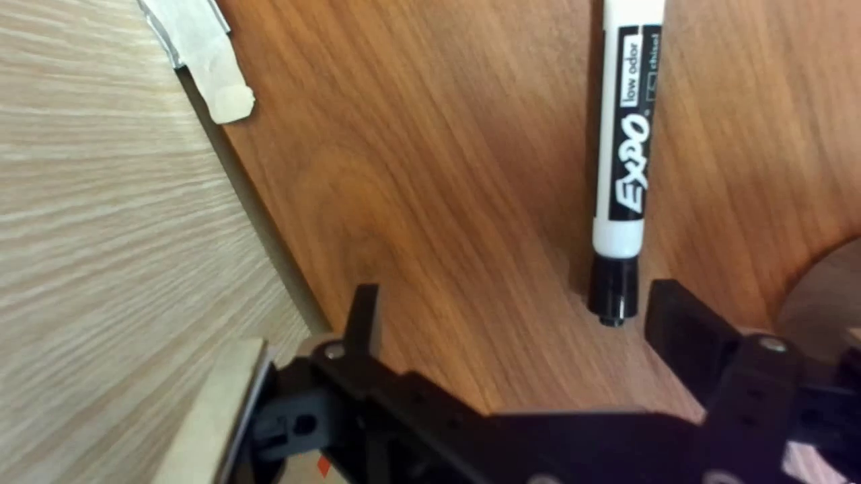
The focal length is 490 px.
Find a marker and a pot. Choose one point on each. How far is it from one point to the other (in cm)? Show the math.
Marker: at (625, 134), depth: about 17.0 cm
Pot: at (825, 296), depth: about 16.6 cm
Offset across the image: about 8.6 cm
Depth offset = 17.0 - 16.6 = 0.4 cm
Straight-line distance = sqrt(offset across the image^2 + depth offset^2) = sqrt(8.6^2 + 0.4^2) = 8.6 cm
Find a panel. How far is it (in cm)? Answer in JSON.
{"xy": [128, 174], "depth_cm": 15.5}
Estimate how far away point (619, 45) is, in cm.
16.4
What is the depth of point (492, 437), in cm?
8.0
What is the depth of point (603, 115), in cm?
17.3
